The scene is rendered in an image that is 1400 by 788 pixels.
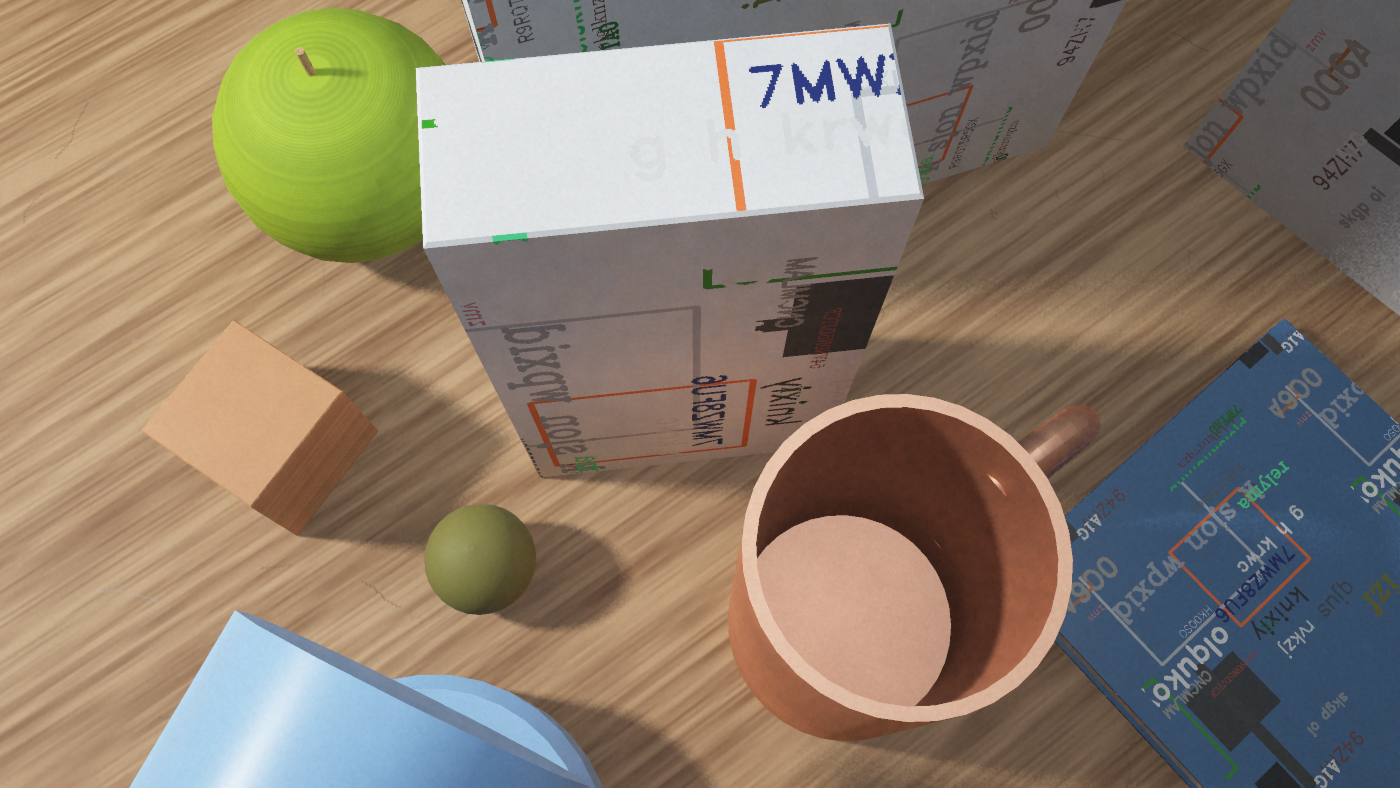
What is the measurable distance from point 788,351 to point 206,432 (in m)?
0.168

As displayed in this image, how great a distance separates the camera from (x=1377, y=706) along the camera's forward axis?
0.337 m

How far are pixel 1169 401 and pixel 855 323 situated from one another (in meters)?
0.157

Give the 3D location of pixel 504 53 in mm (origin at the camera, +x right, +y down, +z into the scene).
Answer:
(-43, -75, 259)

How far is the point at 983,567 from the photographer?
1.006 feet

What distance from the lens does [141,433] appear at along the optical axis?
0.372 meters

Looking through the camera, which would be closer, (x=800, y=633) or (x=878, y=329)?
(x=800, y=633)

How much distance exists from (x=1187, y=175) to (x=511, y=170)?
0.907 ft

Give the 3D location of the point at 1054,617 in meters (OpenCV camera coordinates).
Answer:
(0.073, 0.046, 0.242)

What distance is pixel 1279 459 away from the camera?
360 mm

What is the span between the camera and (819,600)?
35.2 centimetres

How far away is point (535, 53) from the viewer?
0.263 metres

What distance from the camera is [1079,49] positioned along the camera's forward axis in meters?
0.346

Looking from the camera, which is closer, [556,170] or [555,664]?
[556,170]

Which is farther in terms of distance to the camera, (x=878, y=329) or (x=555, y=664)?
(x=878, y=329)

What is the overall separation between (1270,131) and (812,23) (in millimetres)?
172

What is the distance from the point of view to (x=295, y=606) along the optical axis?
0.355m

